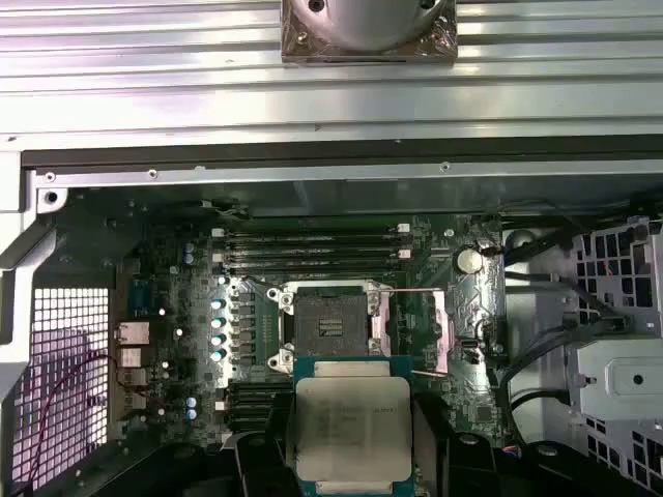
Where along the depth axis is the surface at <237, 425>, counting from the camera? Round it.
approx. 33 centimetres
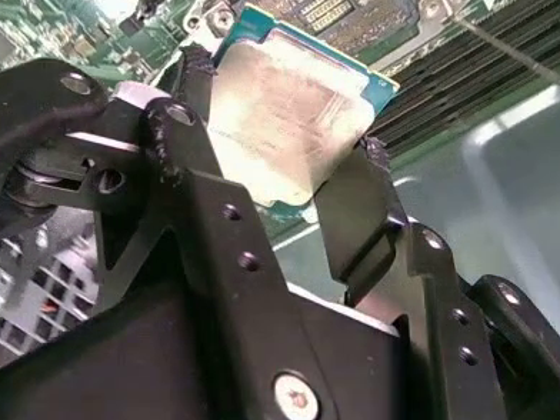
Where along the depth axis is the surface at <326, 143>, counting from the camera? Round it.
approx. 15 centimetres
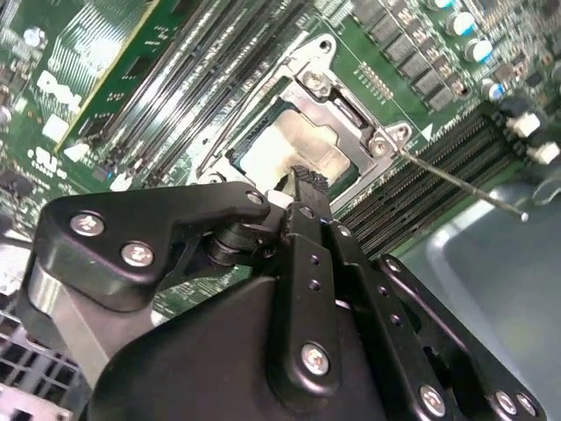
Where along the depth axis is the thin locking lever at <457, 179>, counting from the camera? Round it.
approx. 18 centimetres
